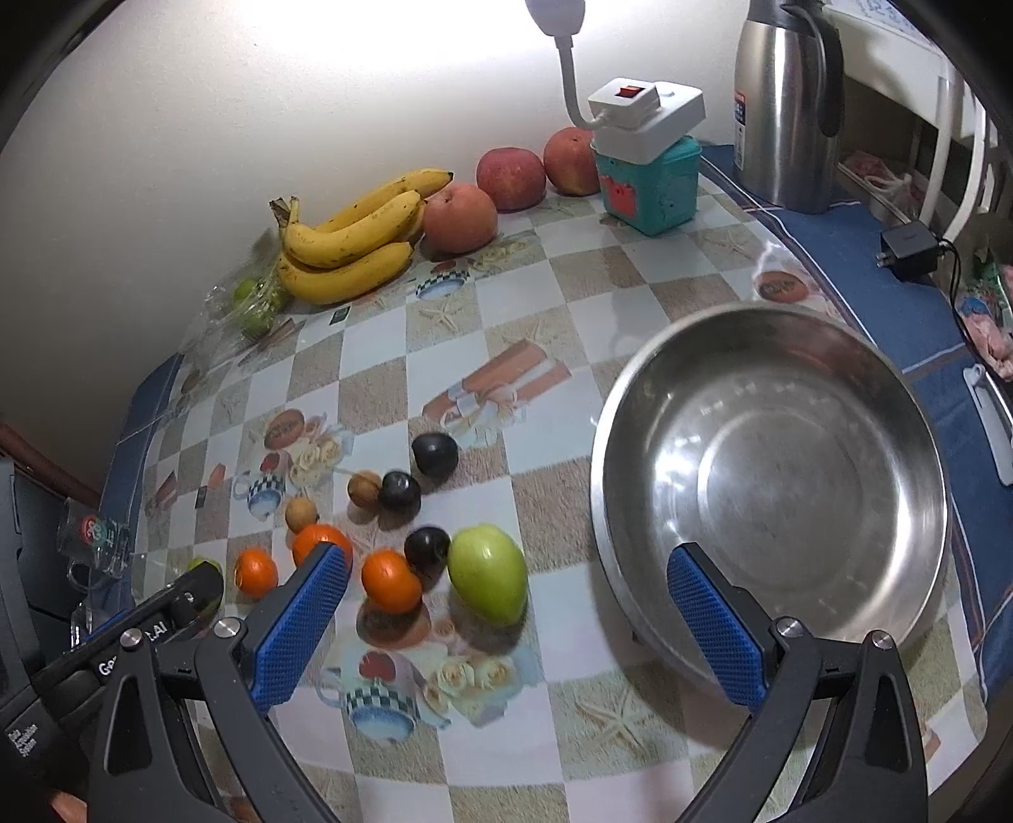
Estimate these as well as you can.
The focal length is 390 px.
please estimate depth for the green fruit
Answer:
Roughly 17.4 cm.
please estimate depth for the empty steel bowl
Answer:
Roughly 18.6 cm.
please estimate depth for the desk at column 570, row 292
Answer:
Roughly 28.4 cm.
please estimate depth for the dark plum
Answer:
Roughly 20.3 cm.
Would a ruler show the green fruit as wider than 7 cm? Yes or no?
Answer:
no
